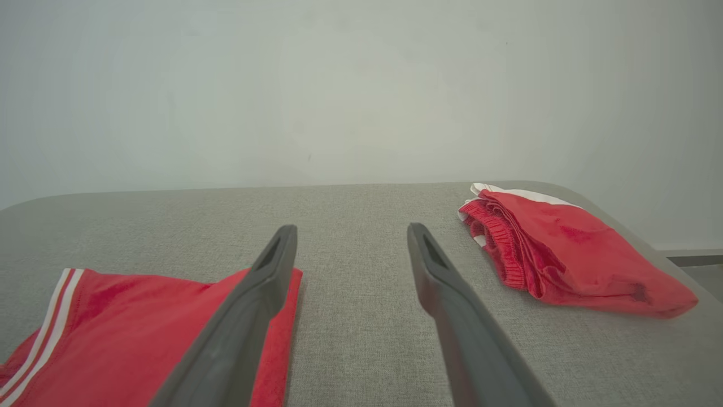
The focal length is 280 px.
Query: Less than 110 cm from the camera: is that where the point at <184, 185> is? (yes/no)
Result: Yes
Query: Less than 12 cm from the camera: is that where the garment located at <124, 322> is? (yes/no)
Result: No
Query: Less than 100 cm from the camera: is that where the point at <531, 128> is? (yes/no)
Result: Yes
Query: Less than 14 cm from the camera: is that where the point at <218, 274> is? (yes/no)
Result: No
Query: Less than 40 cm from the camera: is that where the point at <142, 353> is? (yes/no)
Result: Yes
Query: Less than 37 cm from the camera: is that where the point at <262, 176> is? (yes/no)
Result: No
